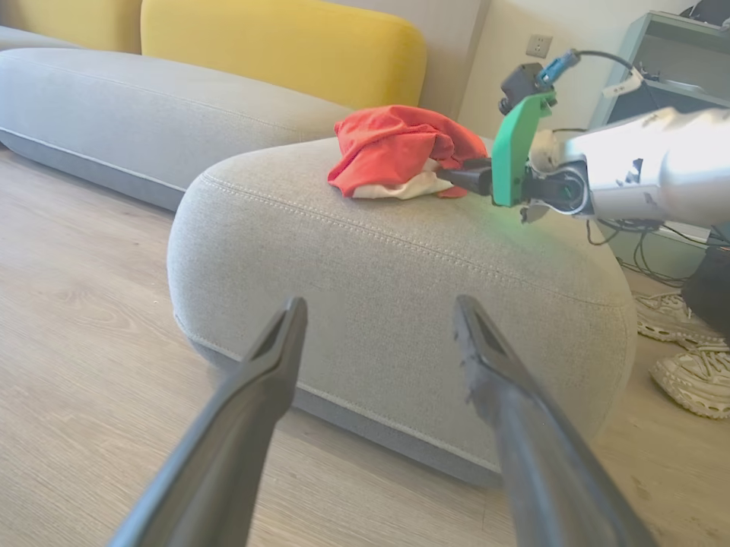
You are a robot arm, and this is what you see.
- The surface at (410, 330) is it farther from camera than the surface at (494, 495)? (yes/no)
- no
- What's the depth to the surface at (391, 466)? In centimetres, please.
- 54 centimetres
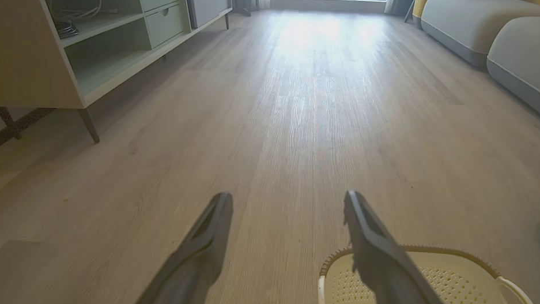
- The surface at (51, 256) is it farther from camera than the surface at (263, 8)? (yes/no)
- no
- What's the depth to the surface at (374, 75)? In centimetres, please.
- 161 centimetres
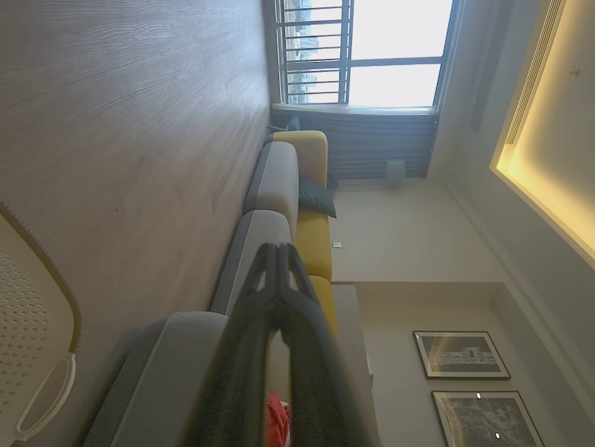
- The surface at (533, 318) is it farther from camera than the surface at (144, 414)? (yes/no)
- yes
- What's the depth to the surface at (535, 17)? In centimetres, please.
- 264 centimetres
